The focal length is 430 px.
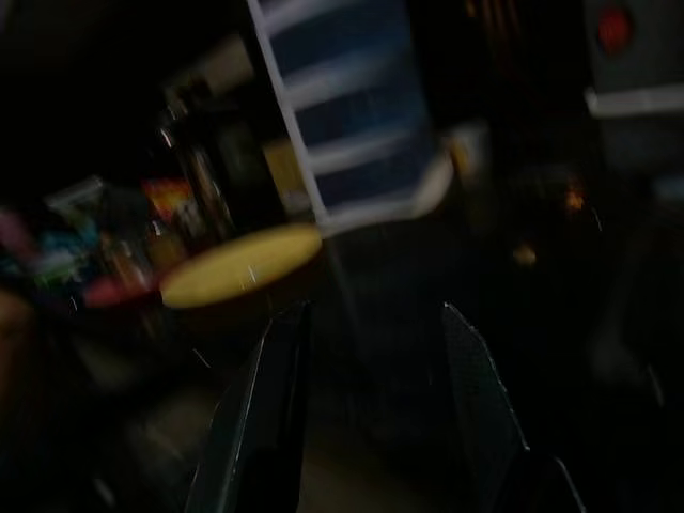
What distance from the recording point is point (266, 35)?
2.046 feet

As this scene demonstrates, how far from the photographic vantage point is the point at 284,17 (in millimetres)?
609

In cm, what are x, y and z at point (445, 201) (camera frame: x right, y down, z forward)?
(13.8, -6.3, 57.7)

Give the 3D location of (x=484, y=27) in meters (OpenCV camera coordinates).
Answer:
(0.214, -0.330, 0.643)

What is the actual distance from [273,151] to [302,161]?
0.805 ft

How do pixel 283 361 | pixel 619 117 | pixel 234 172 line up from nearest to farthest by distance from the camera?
pixel 283 361 → pixel 619 117 → pixel 234 172

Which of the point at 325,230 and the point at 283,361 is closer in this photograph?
the point at 283,361

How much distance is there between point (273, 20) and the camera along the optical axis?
0.614 metres

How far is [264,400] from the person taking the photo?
7.5 centimetres

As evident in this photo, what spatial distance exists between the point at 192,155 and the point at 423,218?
50.6cm

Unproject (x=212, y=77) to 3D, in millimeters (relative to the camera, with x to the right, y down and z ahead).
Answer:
(-288, -380, 960)

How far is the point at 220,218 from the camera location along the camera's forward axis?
872mm

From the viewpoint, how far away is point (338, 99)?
0.628 m

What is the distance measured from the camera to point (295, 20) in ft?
1.986

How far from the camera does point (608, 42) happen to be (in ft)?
1.541

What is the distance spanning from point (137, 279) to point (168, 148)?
0.324 m

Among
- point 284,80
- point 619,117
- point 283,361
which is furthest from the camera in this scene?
point 284,80

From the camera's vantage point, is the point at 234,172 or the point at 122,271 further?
the point at 234,172

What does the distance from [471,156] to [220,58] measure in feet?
1.949

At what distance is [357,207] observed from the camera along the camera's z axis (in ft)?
2.157

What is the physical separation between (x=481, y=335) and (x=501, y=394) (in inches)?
0.63

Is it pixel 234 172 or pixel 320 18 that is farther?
pixel 234 172

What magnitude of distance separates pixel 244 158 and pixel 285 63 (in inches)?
11.25
